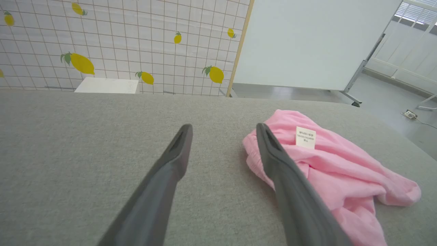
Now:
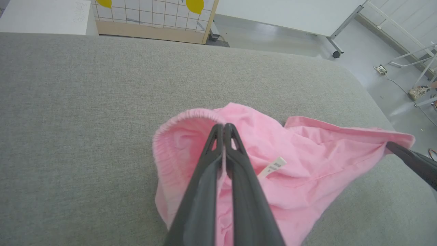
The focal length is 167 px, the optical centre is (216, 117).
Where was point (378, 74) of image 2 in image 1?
[408, 119]
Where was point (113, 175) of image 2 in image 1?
hidden
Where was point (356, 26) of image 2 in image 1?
[369, 80]
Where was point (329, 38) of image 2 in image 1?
[343, 92]
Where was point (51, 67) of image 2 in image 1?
[114, 109]
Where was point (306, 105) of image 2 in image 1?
hidden
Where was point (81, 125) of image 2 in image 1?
[131, 144]
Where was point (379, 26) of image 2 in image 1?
[392, 77]
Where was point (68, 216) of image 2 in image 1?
[113, 207]
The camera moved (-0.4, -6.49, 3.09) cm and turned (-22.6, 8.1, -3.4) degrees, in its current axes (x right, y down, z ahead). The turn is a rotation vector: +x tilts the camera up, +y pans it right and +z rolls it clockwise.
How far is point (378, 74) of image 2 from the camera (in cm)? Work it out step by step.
Same point in image 1: (408, 119)
Lens distortion: too large to triangulate
Depth ≈ 151.3 cm
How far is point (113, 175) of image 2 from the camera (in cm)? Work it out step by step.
Same point in image 1: hidden, so can't triangulate
Depth ≈ 15.6 cm
